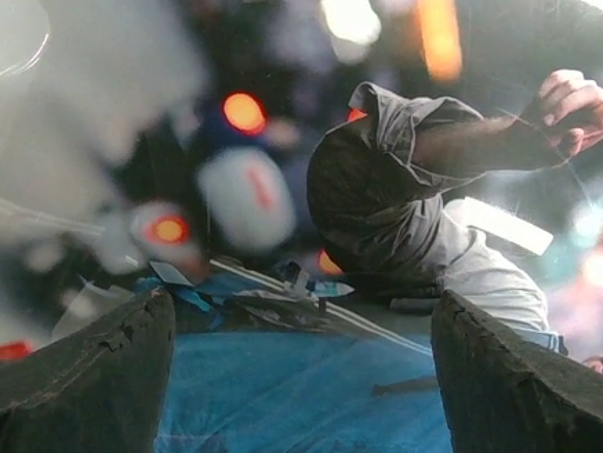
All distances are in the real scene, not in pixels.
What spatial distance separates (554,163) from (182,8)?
8.7cm

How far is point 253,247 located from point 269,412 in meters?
0.052

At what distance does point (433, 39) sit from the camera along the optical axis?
0.399 ft

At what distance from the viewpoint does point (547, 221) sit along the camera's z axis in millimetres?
140

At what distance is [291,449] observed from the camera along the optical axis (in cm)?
17.4

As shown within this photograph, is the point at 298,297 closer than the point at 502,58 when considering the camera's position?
No

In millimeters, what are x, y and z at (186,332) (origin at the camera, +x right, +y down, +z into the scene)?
(-30, 27, 155)

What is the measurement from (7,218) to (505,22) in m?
0.119

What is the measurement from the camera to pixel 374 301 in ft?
0.493

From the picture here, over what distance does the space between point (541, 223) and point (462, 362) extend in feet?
0.139

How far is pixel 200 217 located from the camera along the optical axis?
14.0 cm

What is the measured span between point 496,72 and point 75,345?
0.098m

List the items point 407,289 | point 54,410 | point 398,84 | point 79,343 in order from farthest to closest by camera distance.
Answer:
point 407,289
point 398,84
point 79,343
point 54,410

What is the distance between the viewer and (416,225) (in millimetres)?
141

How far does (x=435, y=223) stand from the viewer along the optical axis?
0.140 metres

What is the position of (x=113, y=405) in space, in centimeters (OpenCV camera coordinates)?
(-3.3, 3.1, 10.5)

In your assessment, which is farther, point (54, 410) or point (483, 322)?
point (483, 322)

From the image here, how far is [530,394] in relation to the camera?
0.276 feet

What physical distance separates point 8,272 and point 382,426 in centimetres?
10.8

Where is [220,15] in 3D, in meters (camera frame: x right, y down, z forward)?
(-0.016, -0.042, 0.120)

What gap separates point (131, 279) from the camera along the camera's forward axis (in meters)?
0.148

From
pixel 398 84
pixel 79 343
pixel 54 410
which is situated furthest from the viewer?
pixel 398 84
